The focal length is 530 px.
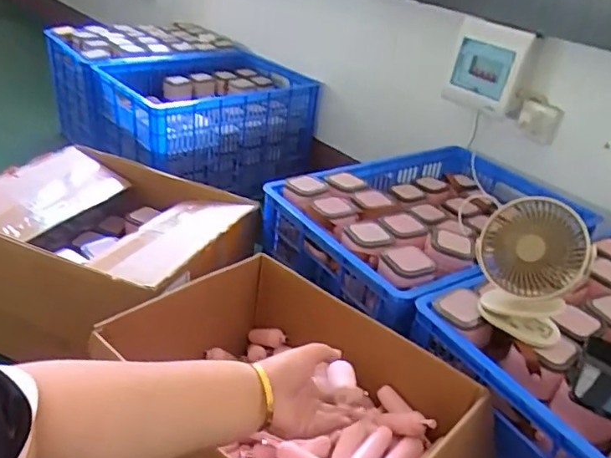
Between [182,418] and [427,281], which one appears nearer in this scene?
[182,418]

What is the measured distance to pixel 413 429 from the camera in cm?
81.1

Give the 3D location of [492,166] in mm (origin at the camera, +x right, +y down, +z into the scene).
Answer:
(479, -157, 1393)

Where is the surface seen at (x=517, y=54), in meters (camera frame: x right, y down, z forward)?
(0.485, -0.396, 1.266)

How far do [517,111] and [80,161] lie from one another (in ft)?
3.36

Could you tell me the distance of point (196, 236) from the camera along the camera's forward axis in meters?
0.99

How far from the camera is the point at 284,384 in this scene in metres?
0.52

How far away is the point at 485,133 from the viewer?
138.7cm

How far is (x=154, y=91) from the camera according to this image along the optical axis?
5.300 feet

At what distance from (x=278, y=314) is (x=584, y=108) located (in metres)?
0.81

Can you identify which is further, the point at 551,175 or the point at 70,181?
the point at 551,175

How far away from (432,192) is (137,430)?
1.05 metres

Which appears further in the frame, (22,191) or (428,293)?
(22,191)

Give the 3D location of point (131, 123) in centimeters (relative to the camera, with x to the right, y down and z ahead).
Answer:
(-48.1, -29.0, 149.7)

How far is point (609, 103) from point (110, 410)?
1.16 meters

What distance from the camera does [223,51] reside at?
5.819 feet

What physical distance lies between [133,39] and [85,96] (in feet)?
0.81

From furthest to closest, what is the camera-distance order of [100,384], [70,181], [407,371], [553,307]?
[70,181] → [407,371] → [553,307] → [100,384]

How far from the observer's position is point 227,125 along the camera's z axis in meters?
1.57

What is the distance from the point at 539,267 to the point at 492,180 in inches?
22.46

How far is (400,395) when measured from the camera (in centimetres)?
87.9

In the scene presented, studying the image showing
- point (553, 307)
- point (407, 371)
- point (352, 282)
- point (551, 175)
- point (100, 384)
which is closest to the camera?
point (100, 384)

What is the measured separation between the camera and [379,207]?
1128 mm
